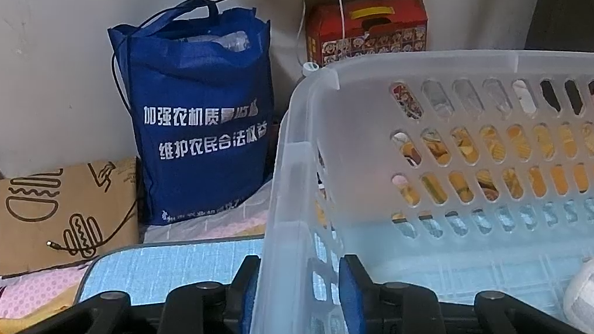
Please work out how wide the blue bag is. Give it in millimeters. 242 millimetres
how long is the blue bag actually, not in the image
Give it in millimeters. 377 millimetres
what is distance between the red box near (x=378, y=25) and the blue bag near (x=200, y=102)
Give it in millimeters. 411 millimetres
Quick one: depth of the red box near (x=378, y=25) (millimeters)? 849 millimetres
